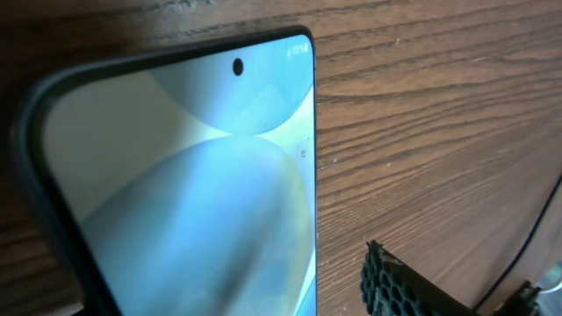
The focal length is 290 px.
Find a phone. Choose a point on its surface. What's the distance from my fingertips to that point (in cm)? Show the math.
Where the fingertips would meet: at (278, 259), depth ~ 9.5 cm
Phone: at (164, 137), depth ~ 6.7 cm
Forward = object depth - fingertip depth = 6.7 - 9.5 = -2.8 cm
Right of the fingertips ~ -2.7 cm
Down from the fingertips ~ -3.9 cm
Total distance = sqrt(forward**2 + right**2 + down**2) = sqrt((-2.8)**2 + (-2.7)**2 + (-3.9)**2) = 5.5 cm
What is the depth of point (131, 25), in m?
0.066
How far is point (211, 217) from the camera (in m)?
0.081
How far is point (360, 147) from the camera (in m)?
0.124
